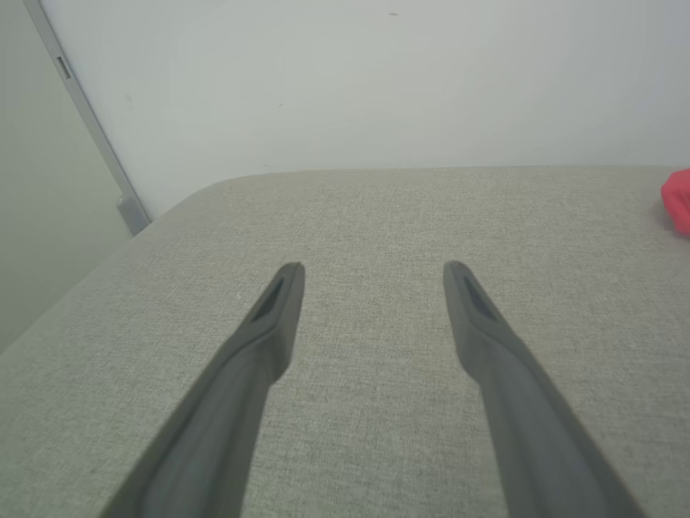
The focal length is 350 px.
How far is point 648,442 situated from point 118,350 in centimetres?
31.8

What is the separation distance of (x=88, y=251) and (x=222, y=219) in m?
0.526

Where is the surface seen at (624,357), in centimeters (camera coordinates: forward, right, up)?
(17.4, 15.3, -5.4)

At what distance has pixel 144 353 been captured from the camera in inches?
9.93

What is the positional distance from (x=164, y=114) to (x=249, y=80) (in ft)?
0.658

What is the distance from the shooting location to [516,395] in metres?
0.063

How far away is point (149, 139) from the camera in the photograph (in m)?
0.742

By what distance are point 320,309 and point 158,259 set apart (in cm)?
19.3

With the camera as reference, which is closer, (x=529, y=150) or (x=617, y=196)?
(x=617, y=196)

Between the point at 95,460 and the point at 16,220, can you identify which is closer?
the point at 95,460

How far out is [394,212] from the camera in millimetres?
337

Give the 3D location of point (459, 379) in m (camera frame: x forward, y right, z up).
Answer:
(0.186, 0.062, -0.066)

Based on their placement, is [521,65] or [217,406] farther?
[521,65]

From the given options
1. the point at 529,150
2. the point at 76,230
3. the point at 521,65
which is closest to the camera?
the point at 521,65

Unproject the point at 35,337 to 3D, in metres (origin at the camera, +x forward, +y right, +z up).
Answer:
(0.305, -0.250, -0.063)

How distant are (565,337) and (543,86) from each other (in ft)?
1.526

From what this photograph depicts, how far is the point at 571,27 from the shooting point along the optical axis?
43.9cm

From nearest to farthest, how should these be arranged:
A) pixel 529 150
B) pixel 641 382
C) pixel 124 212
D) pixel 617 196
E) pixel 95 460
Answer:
1. pixel 641 382
2. pixel 95 460
3. pixel 617 196
4. pixel 529 150
5. pixel 124 212

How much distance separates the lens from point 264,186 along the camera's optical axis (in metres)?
0.465

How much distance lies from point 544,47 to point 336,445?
57.1cm

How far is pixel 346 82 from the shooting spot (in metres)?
0.570

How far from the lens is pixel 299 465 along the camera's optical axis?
0.569 feet

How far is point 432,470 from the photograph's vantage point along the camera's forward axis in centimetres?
15.8
